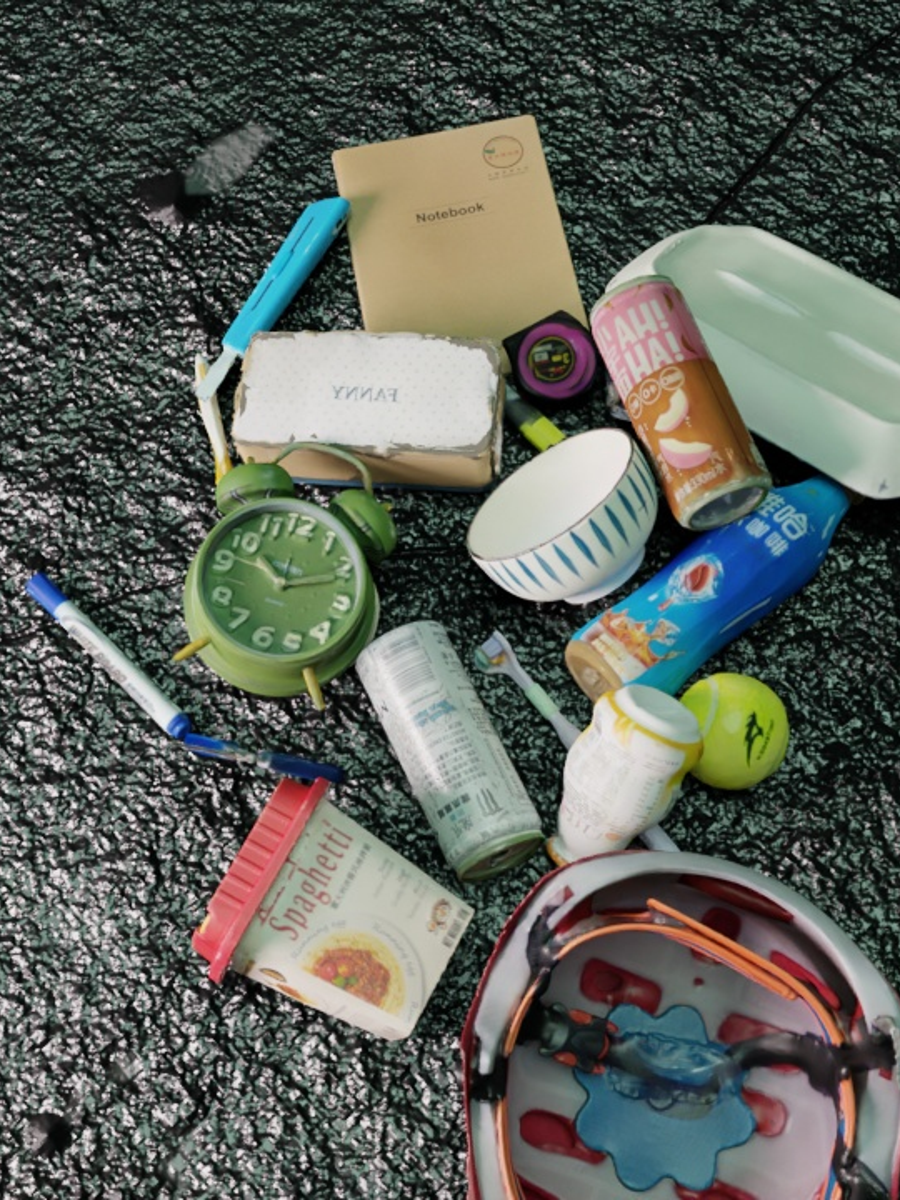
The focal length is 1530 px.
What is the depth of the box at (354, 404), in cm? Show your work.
Opposite edges: (233, 406), (501, 416)
True span across the line of sight ~ 17.0 cm
Span in pixels = sqrt((501 - 233)**2 + (416 - 406)**2) = 268 px
Distance from the camera = focal length * true span / span in pixels = 1530 * 17.0 / 268 = 97.1 cm
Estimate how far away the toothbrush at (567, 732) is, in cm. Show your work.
Opposite edges: (484, 643), (675, 851)
True span across the line of sight ~ 16.5 cm
Span in pixels = sqrt((675 - 484)**2 + (851 - 643)**2) = 282 px
Distance from the camera = focal length * true span / span in pixels = 1530 * 16.5 / 282 = 89.5 cm
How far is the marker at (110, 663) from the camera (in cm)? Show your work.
Opposite edges: (30, 576), (183, 732)
True span across the line of sight ~ 13.7 cm
Span in pixels = sqrt((183 - 30)**2 + (732 - 576)**2) = 219 px
Distance from the camera = focal length * true span / span in pixels = 1530 * 13.7 / 219 = 95.7 cm
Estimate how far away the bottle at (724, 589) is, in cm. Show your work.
Opposite edges: (583, 693), (847, 494)
True span across the line of sight ~ 19.6 cm
Span in pixels = sqrt((847 - 583)**2 + (693 - 494)**2) = 331 px
Distance from the camera = focal length * true span / span in pixels = 1530 * 19.6 / 331 = 90.6 cm
